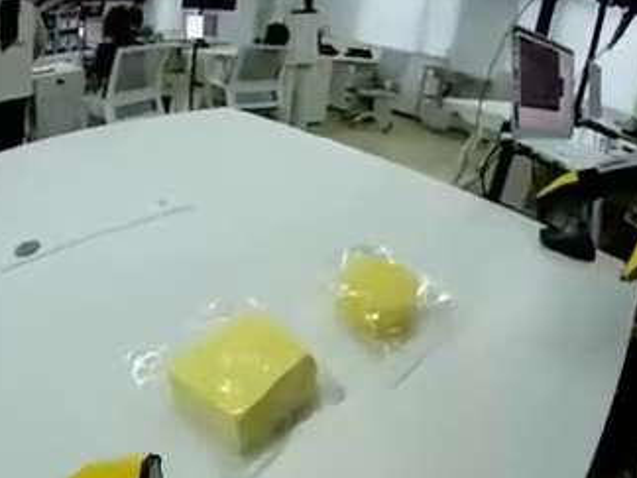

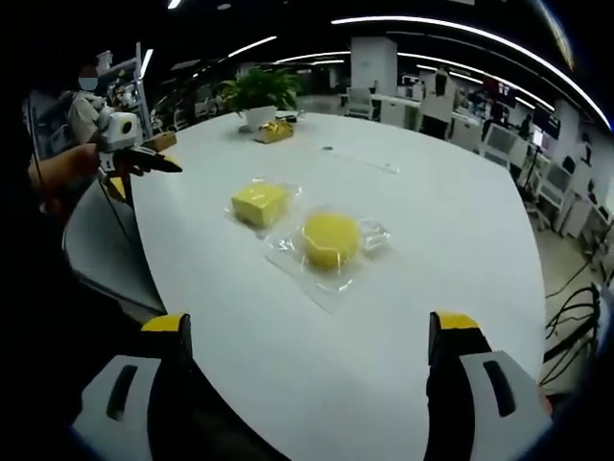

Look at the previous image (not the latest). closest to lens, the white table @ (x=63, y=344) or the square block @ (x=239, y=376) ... square block
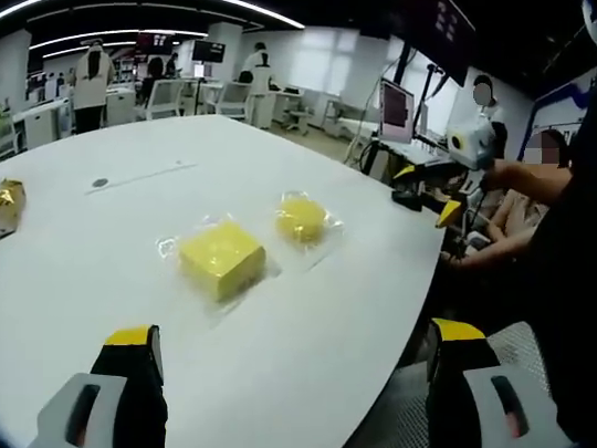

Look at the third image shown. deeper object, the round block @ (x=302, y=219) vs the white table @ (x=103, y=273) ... round block
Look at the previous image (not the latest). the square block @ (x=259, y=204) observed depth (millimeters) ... 338
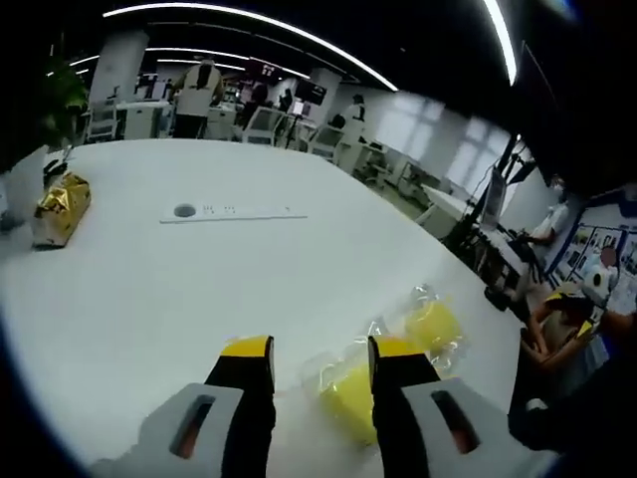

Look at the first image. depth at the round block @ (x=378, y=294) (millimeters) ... 376
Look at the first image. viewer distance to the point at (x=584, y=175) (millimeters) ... 338
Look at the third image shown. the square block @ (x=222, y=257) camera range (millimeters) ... 264
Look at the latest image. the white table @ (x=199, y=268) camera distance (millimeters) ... 244
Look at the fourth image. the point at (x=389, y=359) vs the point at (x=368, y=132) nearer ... point at (x=389, y=359)
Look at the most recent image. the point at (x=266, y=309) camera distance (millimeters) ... 237
